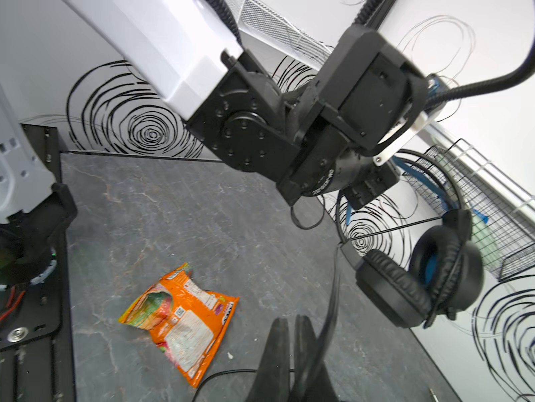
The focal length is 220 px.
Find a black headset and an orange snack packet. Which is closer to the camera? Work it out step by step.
Black headset: at (440, 285), depth ~ 27.9 cm
Orange snack packet: at (184, 314), depth ~ 34.3 cm
Depths: 27.9 < 34.3
Answer: black headset
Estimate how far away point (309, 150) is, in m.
0.187
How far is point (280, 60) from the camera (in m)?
0.656
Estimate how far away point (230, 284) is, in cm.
46.7
